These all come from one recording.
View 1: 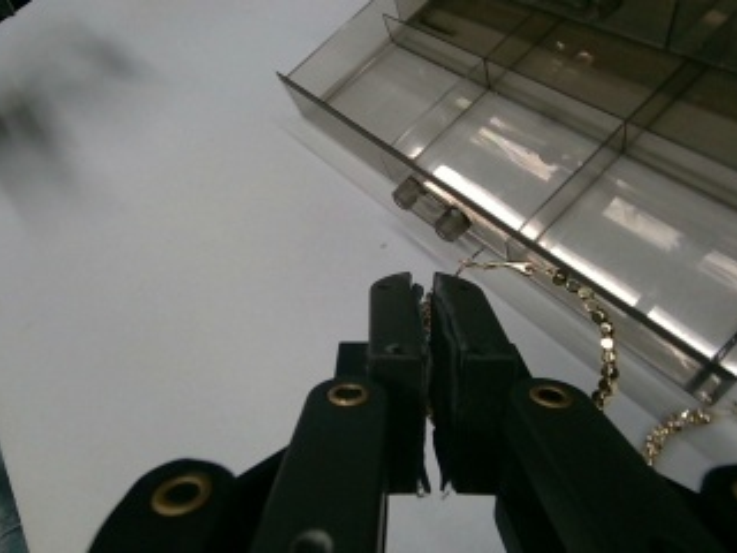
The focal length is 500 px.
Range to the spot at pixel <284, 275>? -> approximately 22.7cm
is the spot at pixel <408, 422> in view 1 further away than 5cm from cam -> yes
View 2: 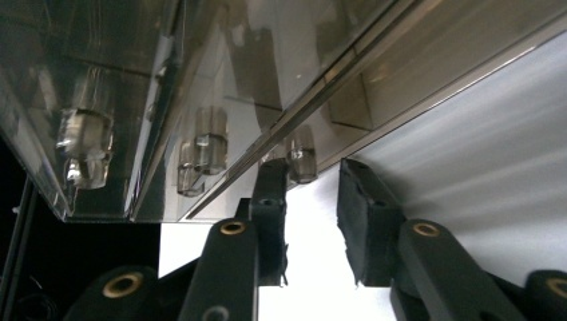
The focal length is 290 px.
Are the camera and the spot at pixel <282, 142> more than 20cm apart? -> no
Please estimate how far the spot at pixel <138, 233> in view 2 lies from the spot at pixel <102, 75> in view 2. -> approximately 115.6cm
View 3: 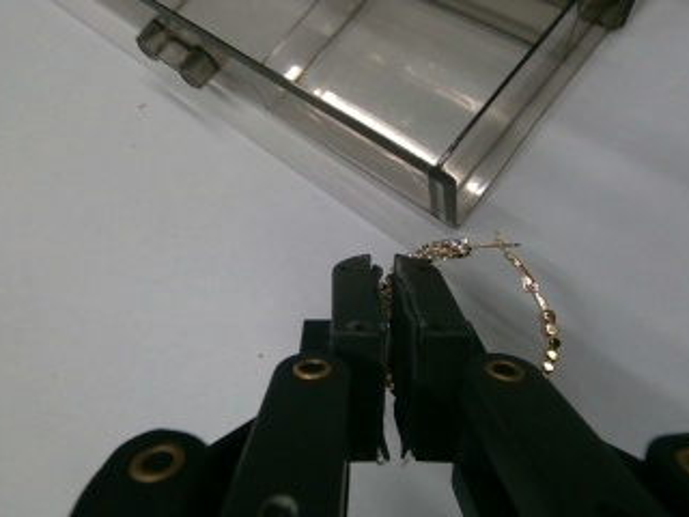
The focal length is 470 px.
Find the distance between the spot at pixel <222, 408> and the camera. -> approximately 13.4cm
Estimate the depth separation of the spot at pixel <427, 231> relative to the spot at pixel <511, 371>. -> approximately 7.1cm
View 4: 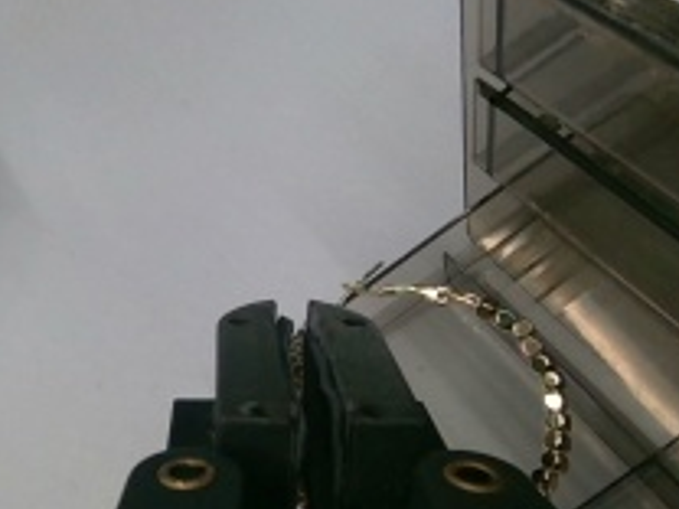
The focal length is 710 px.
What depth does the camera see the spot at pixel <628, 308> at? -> approximately 20.9cm
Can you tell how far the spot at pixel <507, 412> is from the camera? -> approximately 20.0cm
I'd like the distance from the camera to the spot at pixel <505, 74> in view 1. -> approximately 24.1cm
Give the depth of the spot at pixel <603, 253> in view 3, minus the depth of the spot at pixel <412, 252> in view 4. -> -10.6cm
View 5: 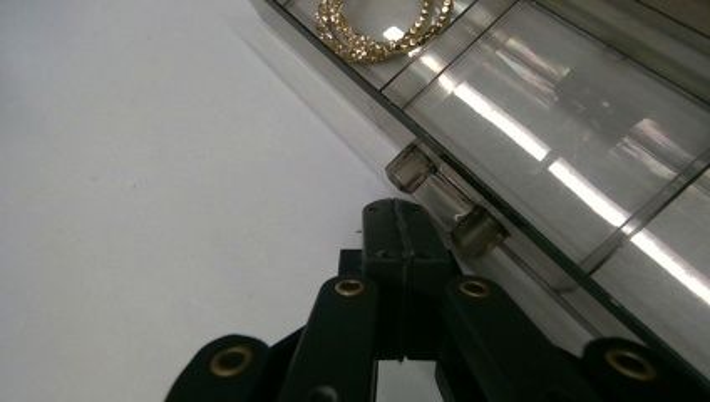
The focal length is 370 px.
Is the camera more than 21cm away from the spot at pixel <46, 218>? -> no
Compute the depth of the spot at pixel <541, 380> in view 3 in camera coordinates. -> approximately 6.6cm
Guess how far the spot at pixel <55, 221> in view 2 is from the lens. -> approximately 94.0cm
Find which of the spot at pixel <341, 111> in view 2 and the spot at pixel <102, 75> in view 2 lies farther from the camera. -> the spot at pixel <341, 111> in view 2
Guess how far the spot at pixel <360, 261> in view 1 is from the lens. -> approximately 21.7cm
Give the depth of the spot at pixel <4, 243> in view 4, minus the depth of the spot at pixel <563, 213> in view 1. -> 7.0cm
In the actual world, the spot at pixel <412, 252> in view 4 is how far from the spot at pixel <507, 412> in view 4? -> approximately 5.8cm
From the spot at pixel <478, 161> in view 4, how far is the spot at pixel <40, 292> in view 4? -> approximately 16.1cm
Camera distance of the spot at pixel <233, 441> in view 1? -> approximately 19.6cm
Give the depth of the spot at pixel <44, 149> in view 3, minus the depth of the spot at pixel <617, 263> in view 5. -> 9.0cm
